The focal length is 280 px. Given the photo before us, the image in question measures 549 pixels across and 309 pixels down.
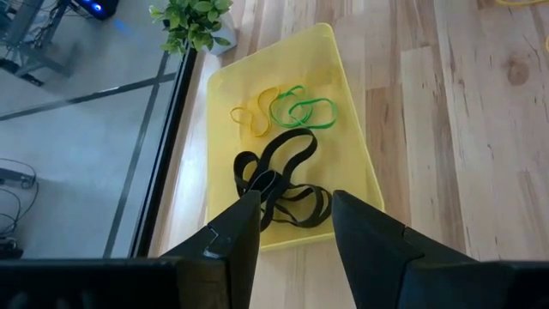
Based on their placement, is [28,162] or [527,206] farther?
[28,162]

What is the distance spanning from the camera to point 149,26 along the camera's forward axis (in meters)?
2.597

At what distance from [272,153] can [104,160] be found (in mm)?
2226

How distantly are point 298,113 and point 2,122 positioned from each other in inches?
173.74

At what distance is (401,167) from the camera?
0.305 m

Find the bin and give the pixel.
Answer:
[355,129]

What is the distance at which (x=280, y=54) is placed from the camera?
38.3 cm

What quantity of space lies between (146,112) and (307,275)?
2.153m

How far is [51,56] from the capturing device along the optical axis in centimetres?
309.5

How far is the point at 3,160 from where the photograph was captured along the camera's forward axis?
288.7 cm

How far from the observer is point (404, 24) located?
0.367m

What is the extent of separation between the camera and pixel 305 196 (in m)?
0.334

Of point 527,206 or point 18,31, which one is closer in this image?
point 527,206

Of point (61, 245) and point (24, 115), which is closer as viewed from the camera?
point (61, 245)

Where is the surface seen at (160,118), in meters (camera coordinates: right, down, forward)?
(-0.844, -0.284, 2.019)

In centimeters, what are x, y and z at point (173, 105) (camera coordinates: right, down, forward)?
(-18.5, -9.3, 49.8)

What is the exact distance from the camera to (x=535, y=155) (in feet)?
0.840

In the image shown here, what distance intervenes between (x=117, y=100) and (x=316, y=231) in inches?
100.58
